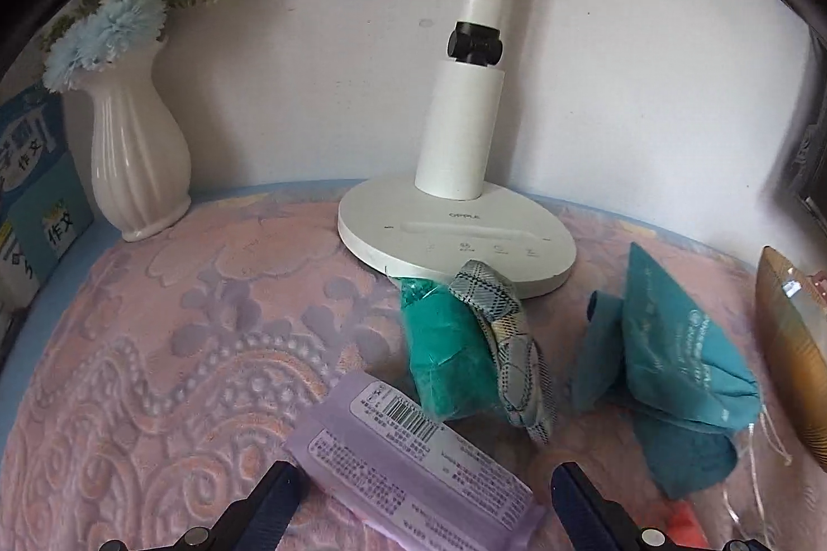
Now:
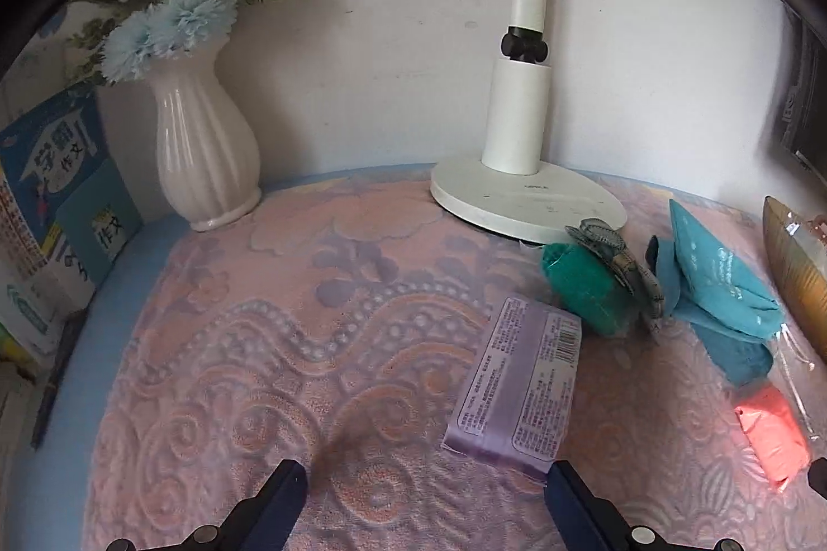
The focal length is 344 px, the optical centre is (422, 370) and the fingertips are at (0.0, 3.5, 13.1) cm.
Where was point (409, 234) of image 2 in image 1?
[290, 273]
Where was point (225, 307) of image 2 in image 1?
[108, 338]
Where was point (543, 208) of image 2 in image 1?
[456, 244]
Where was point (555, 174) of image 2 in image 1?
[499, 201]
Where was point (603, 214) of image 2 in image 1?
[540, 255]
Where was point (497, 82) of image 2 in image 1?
[436, 88]
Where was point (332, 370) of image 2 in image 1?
[162, 430]
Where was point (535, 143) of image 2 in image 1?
[478, 162]
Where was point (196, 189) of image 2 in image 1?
[119, 200]
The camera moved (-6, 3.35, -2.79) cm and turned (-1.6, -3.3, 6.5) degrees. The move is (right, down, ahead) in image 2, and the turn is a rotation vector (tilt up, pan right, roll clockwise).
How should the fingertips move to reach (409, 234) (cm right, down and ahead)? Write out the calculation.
Same point in image 1: (290, 273)
Lens distortion: too large to triangulate
Estimated depth ~ 20.0 cm
Right of the camera ~ -0.8 cm
Down from the camera ~ -8.3 cm
Offset = (right, down, depth) - fingertips = (-0.8, -8.3, 20.0) - (0.0, 3.5, 13.1) = (-0.8, -11.8, 6.9) cm
Between the fingers? no
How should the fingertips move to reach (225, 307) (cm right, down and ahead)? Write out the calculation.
Same point in image 1: (108, 338)
Lens distortion: too large to triangulate
Estimated depth ~ 16.8 cm
Right of the camera ~ -11.1 cm
Down from the camera ~ -3.5 cm
Offset = (right, down, depth) - fingertips = (-11.1, -3.5, 16.8) - (0.0, 3.5, 13.1) = (-11.1, -7.0, 3.7) cm
Between the fingers? no
